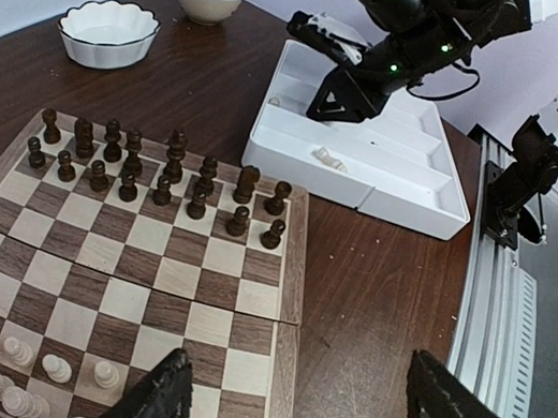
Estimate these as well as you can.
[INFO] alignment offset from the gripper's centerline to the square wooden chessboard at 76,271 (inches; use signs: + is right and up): (-6.2, -2.3)
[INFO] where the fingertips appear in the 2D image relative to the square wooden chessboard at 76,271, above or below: below
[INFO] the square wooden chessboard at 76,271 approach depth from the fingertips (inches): 4.2
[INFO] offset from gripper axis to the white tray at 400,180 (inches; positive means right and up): (5.1, -3.9)
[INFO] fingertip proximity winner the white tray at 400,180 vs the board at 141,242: board
